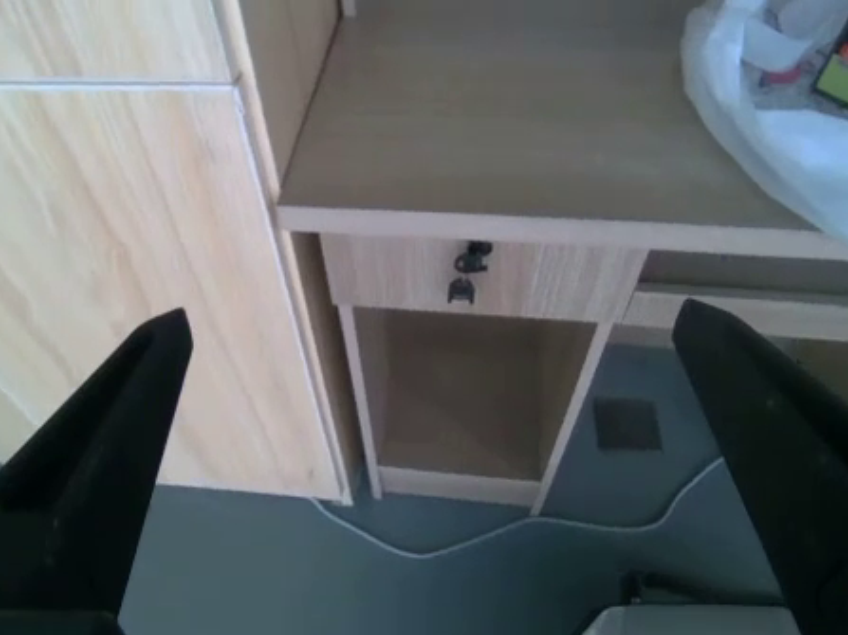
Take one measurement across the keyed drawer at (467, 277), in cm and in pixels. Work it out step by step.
Actual size ≈ 28.0 cm
Edge pixels: (327, 270), (632, 286)
Size in pixels = √((632 − 327)² + (286 − 270)²) = 305 px
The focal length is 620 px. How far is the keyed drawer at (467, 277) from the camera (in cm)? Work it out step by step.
Depth = focal length × actual size / size in pixels = 620 × 28.0 / 305 = 56.9 cm
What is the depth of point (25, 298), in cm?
64.4
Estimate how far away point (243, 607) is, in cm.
100.5
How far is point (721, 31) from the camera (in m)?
0.488
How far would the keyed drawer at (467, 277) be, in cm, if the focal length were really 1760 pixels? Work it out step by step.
Depth = focal length × actual size / size in pixels = 1760 × 28.0 / 305 = 161.6 cm
